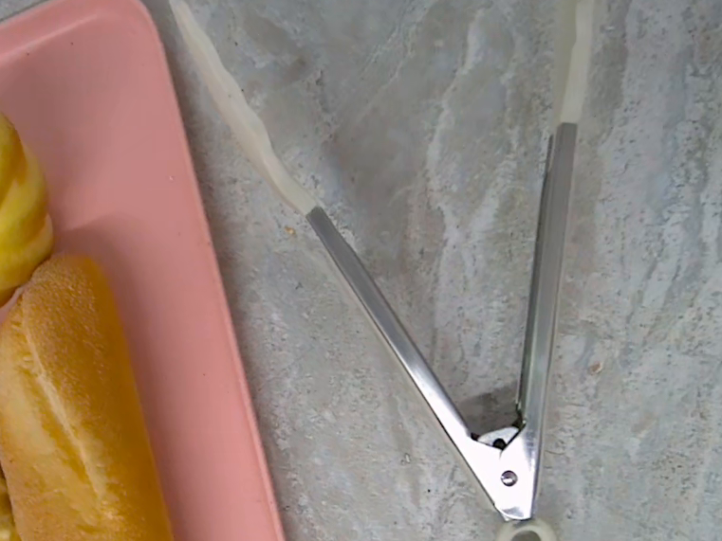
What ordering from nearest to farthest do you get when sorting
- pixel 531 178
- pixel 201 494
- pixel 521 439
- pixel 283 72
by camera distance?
1. pixel 521 439
2. pixel 201 494
3. pixel 531 178
4. pixel 283 72

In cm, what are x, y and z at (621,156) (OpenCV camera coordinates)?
(10.5, -4.0, 28.9)

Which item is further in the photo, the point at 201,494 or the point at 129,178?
the point at 129,178

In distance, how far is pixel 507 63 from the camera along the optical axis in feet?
0.991

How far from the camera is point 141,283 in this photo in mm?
292

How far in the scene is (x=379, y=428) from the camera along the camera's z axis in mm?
272

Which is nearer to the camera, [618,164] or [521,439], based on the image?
[521,439]

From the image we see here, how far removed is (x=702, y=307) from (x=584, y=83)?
0.099m

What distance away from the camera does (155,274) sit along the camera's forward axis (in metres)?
0.293

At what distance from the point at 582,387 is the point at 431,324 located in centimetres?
6.6

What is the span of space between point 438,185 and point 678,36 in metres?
0.109

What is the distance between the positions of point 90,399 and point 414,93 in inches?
7.24

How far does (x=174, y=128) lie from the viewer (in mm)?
307

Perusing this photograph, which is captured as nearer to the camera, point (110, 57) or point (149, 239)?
point (149, 239)

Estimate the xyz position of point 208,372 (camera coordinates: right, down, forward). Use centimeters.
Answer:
(-7.0, 4.4, 28.0)

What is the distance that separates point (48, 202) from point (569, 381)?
0.767 ft

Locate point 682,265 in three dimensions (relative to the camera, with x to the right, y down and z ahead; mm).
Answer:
(128, 2, 277)

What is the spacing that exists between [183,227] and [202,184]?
0.069 ft

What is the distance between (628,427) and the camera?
0.264 meters

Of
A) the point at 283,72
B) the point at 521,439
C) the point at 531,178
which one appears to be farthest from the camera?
the point at 283,72

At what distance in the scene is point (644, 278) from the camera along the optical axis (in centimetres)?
27.7

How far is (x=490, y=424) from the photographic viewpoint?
269 millimetres

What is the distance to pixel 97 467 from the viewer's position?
22.6 centimetres
